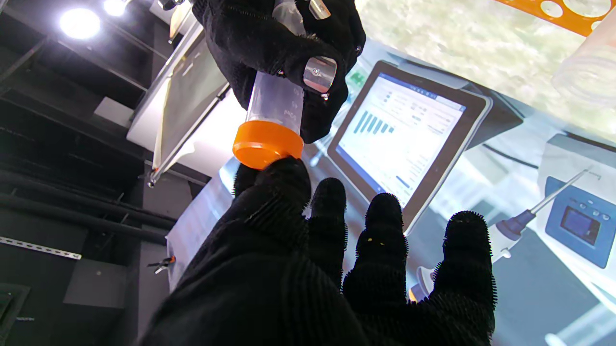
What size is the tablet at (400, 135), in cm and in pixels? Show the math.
Real span ≈ 37.5 cm
Edge pixels: (363, 195), (435, 82)
Span in pixels = √((435 - 363)² + (195 - 82)²) = 134 px
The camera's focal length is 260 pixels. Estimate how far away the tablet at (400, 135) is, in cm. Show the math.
Depth = focal length · real span / span in pixels = 260 · 37.5 / 134 = 72.8 cm
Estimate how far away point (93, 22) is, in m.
3.62
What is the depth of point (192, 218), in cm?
117.9
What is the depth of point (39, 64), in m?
3.25
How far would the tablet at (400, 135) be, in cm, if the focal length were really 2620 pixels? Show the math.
Depth = focal length · real span / span in pixels = 2620 · 37.5 / 134 = 733.2 cm
